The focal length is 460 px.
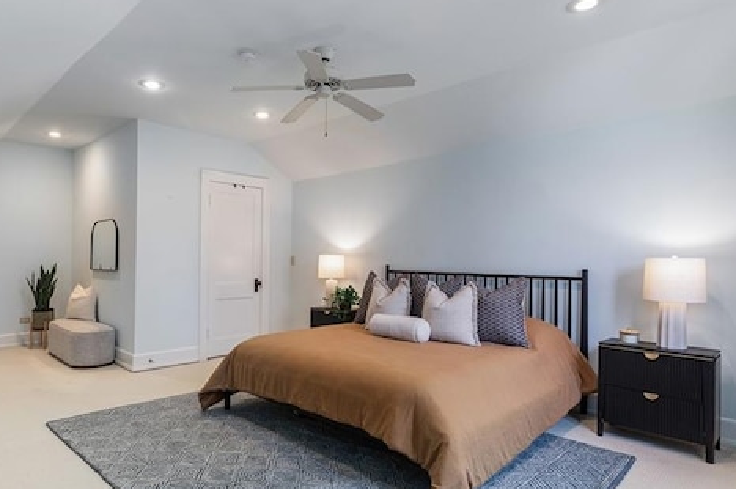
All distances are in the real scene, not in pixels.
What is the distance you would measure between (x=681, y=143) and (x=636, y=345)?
1494 mm

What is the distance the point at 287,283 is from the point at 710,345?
14.9 feet

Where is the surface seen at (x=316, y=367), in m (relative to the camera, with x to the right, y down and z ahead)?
(-0.34, 0.79, 2.93)

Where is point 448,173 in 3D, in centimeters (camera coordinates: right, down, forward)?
(79, -71, 488)

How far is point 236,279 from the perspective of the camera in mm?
5714

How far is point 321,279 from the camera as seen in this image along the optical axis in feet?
19.2

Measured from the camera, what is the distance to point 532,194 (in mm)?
4349

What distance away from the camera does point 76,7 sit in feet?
7.02

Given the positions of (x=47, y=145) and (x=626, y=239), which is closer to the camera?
(x=626, y=239)

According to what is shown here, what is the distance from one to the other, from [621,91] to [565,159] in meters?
0.67

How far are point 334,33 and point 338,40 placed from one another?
8 centimetres

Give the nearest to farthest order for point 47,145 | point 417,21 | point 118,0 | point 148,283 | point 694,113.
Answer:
point 118,0 < point 417,21 < point 694,113 < point 148,283 < point 47,145

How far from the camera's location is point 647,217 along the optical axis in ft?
12.4

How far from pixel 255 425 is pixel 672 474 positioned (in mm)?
2627

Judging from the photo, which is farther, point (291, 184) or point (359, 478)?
point (291, 184)

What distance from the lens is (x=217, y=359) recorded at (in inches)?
213

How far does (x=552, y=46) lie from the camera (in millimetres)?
3279

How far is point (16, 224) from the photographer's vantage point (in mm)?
5656

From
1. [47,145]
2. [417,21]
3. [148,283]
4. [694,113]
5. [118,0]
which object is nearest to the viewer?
[118,0]

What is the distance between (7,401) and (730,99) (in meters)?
5.90

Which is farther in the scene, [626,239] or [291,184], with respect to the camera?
[291,184]

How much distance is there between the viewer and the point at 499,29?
3.00 m

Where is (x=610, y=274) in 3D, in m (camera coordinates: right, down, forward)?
(1.89, 0.24, 3.91)
